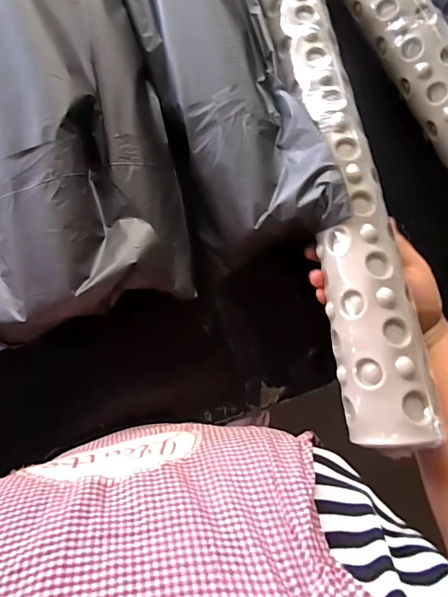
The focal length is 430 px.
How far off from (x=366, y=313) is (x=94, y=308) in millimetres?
242

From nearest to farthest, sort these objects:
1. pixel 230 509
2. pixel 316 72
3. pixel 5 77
1. pixel 230 509
2. pixel 5 77
3. pixel 316 72

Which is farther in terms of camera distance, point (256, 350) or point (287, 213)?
point (256, 350)

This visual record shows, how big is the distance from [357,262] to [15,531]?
30.6 cm

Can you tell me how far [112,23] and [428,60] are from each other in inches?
14.24

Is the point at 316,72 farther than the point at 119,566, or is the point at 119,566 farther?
the point at 316,72

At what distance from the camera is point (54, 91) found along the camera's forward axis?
1.251ft

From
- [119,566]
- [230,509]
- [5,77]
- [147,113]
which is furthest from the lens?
[147,113]

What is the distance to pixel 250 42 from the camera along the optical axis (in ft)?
1.413

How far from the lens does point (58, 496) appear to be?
0.276 metres

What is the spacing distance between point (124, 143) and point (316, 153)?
200 mm

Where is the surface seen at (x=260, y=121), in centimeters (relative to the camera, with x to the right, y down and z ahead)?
(3.7, -18.0, 41.1)

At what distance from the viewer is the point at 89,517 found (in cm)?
26.0

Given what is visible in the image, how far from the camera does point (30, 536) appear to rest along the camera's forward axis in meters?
0.249

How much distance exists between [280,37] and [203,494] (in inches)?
17.76

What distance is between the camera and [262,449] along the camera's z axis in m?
0.318

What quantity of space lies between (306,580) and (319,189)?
284mm

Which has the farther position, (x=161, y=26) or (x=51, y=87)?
(x=161, y=26)

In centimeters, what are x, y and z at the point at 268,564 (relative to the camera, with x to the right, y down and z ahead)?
(2.1, 13.1, 24.2)

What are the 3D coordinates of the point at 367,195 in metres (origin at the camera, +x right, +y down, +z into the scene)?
(0.131, -0.099, 0.392)

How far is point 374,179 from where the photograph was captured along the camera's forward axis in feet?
1.317

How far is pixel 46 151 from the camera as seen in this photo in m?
0.373

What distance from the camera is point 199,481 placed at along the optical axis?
290mm
